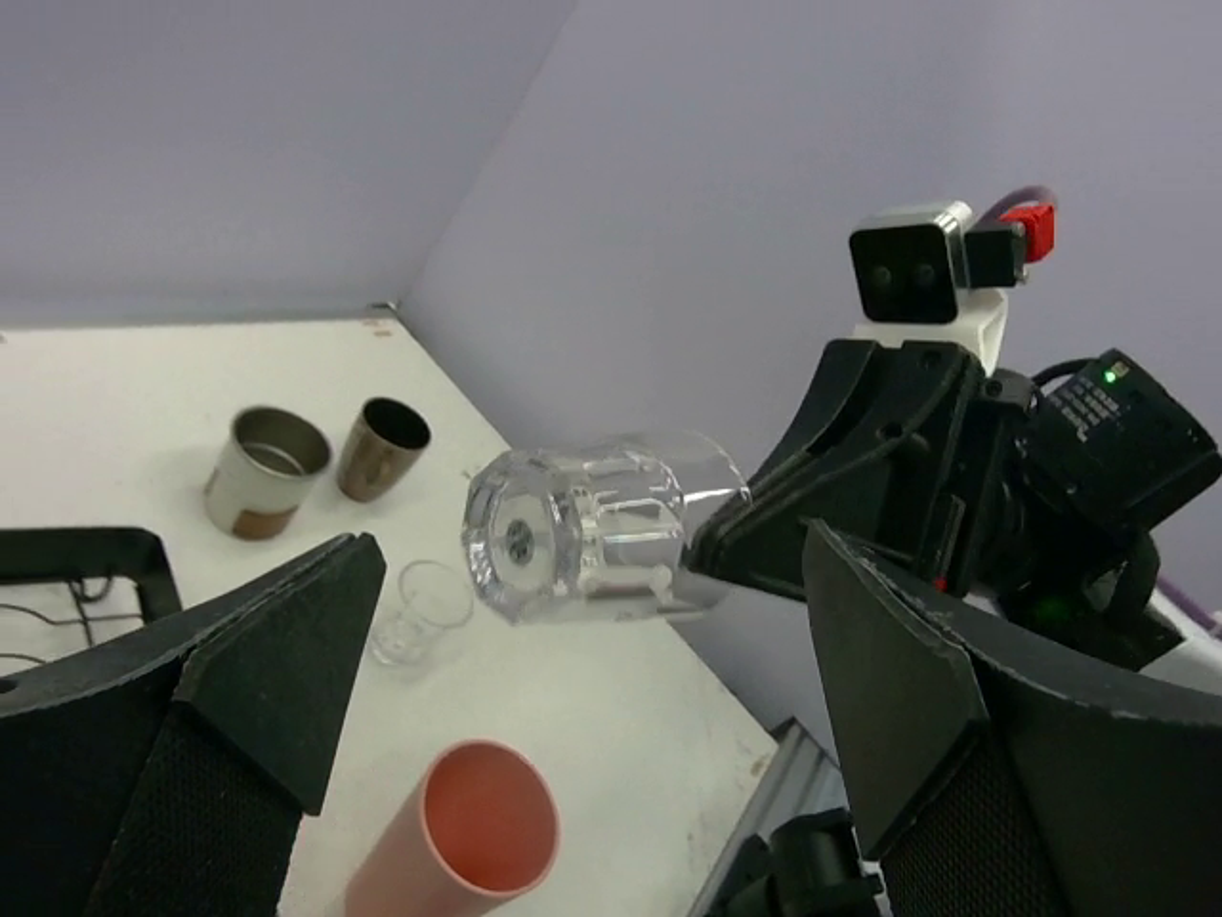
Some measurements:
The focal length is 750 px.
Toward the salmon-pink tumbler in the image: is the small brown cup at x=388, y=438 moved up or down? -> down
Would carrying the salmon-pink tumbler to the small brown cup move it farther from the camera or closer to the camera? -> farther
Please say whether the small brown cup is narrow enough for gripper fingers that open to 3 centimeters. -> No
Should the small brown cup be moved right or left so that it lands in the horizontal middle of the photo? -> right
